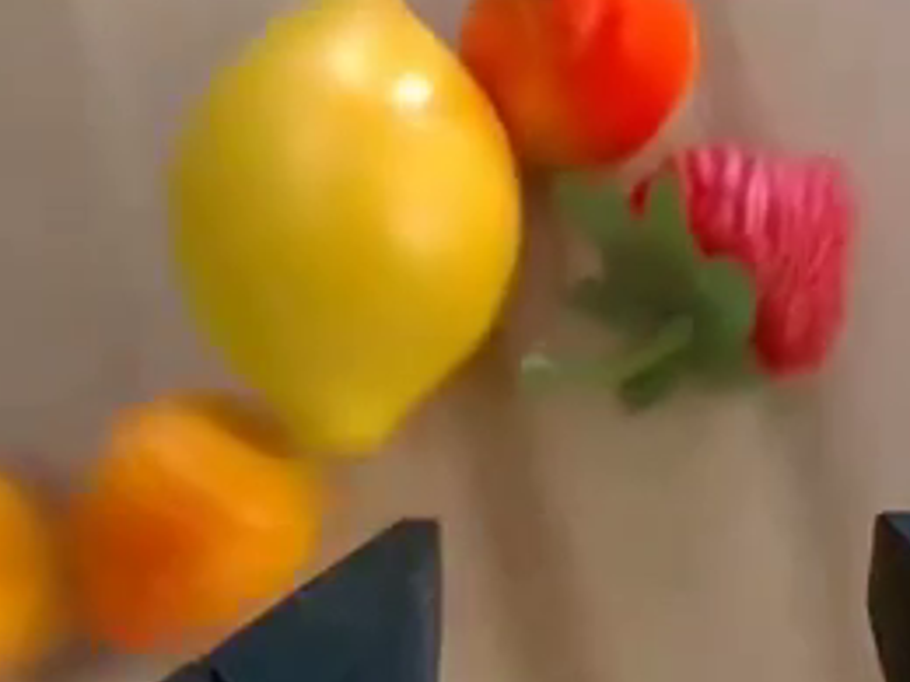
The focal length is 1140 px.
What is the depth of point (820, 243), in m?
0.15
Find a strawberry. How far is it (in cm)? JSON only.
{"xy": [722, 285], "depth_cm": 14.6}
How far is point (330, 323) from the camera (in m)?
0.13
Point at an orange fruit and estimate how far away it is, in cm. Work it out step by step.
Pixel: (201, 501)
Edges: (75, 524), (316, 524)
Apparent size = 316 - 75 = 241 px
Actual size ~ 3.0 cm
Distance from the camera = focal length * actual size / apparent size = 1140 * 3.0 / 241 = 14.2 cm
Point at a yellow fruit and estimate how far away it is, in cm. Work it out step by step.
Pixel: (348, 204)
Edges: (220, 73), (473, 344)
Apparent size = sqrt((473 - 220)**2 + (344 - 73)**2) = 371 px
Actual size ~ 4.5 cm
Distance from the camera = focal length * actual size / apparent size = 1140 * 4.5 / 371 = 13.8 cm
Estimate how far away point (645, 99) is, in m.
0.15
